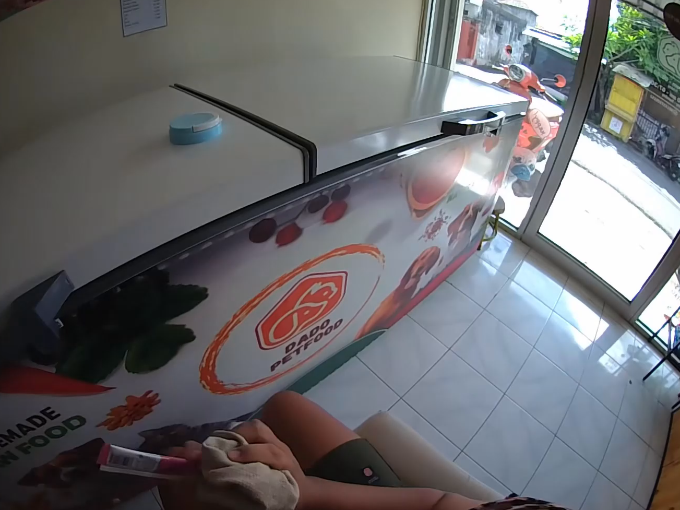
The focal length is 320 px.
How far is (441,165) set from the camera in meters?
0.753

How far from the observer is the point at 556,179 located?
4.582ft

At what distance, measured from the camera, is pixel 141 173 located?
35.5 cm

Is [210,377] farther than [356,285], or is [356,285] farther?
[356,285]

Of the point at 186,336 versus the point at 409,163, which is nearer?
the point at 186,336

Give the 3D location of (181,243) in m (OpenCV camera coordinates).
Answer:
(-0.198, -0.015, 0.368)

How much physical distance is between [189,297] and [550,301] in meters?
1.669

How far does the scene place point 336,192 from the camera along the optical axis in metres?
0.531

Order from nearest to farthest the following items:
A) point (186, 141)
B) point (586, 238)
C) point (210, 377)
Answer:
point (186, 141), point (210, 377), point (586, 238)

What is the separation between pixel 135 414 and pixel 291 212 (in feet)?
1.591

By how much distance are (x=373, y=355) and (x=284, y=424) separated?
2.129 ft

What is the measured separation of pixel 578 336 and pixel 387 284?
119.2 centimetres

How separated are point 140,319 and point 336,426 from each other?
1.266 ft

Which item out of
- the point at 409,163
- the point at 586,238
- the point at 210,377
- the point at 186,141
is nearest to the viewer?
the point at 186,141

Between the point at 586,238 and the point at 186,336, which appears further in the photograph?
the point at 586,238

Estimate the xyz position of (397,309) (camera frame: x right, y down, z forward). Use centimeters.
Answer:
(20.2, 19.1, 110.5)

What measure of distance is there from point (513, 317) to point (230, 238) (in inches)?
53.44

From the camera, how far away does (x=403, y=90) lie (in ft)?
5.857

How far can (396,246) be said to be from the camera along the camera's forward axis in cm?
81.1

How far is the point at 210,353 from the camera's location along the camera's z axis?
0.530m

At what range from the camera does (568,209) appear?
7.438 ft

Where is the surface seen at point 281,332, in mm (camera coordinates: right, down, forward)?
(-123, 164, 658)

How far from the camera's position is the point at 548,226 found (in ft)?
6.063
